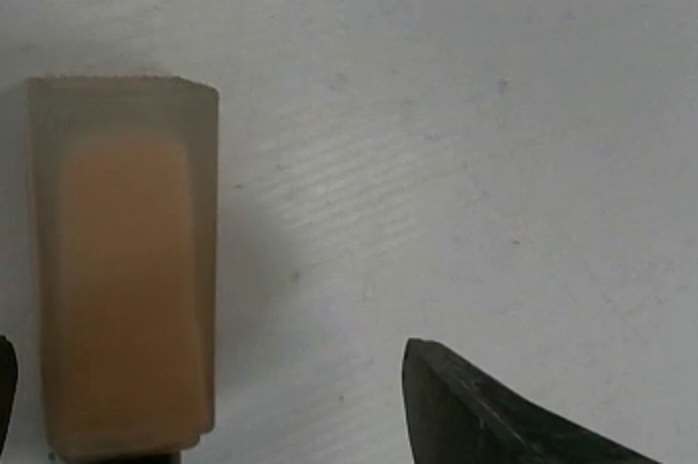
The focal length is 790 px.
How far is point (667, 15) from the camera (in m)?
0.188
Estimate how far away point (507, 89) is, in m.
0.181
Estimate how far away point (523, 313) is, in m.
0.200
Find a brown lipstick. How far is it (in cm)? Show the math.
Pixel: (125, 283)
Endpoints: (41, 332), (215, 332)
Span in pixels = 215 - 41 = 174 px
Real span ~ 3.2 cm
Distance = focal length * real span / span in pixels = 790 * 3.2 / 174 = 14.5 cm
